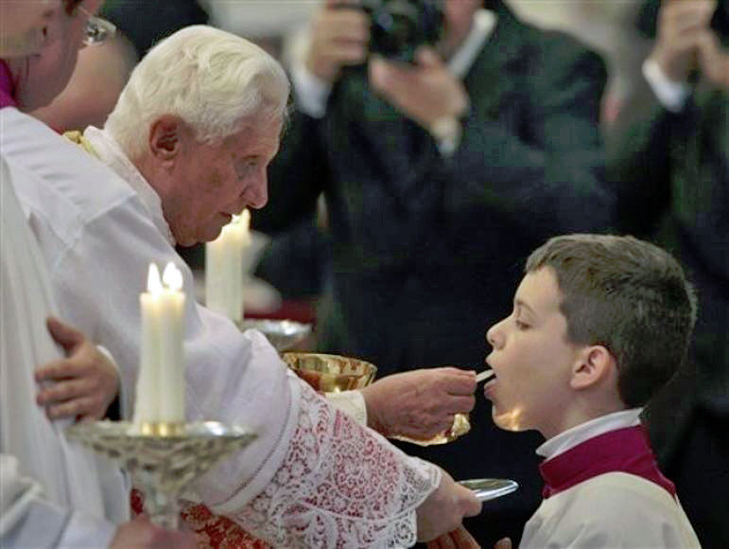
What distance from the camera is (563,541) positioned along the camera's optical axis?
6.90 meters

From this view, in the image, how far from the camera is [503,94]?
11.7m

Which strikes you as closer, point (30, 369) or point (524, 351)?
point (30, 369)

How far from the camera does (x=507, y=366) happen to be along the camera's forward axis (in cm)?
724

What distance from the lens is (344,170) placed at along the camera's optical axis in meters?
11.9

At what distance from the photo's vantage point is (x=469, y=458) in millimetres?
10671

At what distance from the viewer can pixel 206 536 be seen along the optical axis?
22.9ft

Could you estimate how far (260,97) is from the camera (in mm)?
6844

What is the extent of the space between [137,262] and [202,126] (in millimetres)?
589

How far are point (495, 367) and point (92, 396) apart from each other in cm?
168

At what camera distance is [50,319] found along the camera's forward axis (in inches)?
225

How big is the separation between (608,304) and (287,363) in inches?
25.7

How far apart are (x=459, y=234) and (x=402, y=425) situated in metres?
4.53

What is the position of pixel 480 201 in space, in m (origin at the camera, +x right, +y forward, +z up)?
(0.32, 11.59, 0.20)

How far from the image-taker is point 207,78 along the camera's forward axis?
678cm

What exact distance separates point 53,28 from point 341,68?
20.0 ft

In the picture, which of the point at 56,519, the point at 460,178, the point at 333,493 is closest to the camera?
the point at 56,519

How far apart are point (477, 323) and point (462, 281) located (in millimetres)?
357

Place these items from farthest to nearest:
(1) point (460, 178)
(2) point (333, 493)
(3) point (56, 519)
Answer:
1. (1) point (460, 178)
2. (2) point (333, 493)
3. (3) point (56, 519)

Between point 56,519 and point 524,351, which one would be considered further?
point 524,351

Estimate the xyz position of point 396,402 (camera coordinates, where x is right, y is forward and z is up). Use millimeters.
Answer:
(55, 7295, -219)

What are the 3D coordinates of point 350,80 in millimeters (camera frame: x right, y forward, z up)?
(-40, 11946, 541)

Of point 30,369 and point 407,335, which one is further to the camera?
point 407,335
